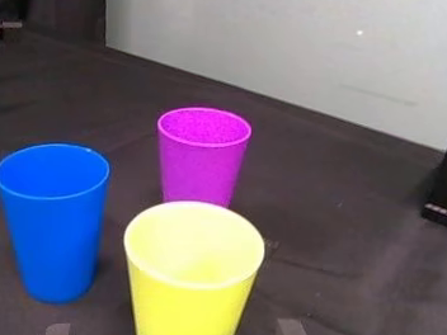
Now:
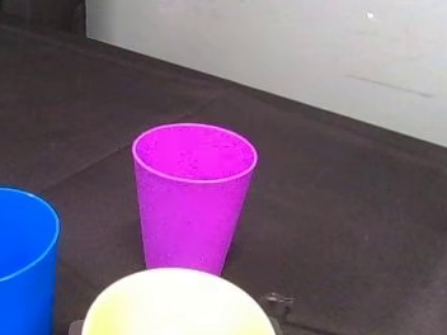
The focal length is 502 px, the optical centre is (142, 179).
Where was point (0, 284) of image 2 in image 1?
[75, 197]
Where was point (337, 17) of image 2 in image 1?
[330, 33]
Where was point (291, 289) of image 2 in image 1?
[277, 237]
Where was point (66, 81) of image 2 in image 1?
[93, 83]
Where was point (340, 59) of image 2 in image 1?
[334, 70]
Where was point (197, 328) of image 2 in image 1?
[206, 228]
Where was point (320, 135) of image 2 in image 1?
[309, 129]
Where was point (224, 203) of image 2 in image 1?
[226, 162]
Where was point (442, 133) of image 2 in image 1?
[423, 137]
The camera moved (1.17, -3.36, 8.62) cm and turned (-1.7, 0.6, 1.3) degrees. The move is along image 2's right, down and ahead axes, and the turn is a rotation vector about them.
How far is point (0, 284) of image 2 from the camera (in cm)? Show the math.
Match in image 1: (75, 197)
Lens distortion: small
Corrected for the turn = (75, 197) rotated by (1.7, -0.6, -1.3) degrees = (70, 184)
Shift in y = 184 - 284 = -100 px
Pixels from centre = 184 - 179 = 5 px
Depth = (focal length · move down - pixels from centre · move ahead) / shift = (502 · (-3.36) - 5 · 8.62) / (-100) = (-1686.72 - 43.1) / (-100) = -1729.82 / (-100) = 17.3 cm
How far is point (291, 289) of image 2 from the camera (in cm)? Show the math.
Match in image 1: (277, 237)
Lens distortion: small
Corrected for the turn = (277, 237) rotated by (1.7, -0.6, -1.3) degrees = (272, 219)
Shift in y = 219 - 289 = -70 px
Pixels from centre = 219 - 179 = 40 px
Depth = (focal length · move down - pixels from centre · move ahead) / shift = (502 · (-3.36) - 40 · 8.62) / (-70) = (-1686.72 - 344.8) / (-70) = -2031.52 / (-70) = 29.0 cm
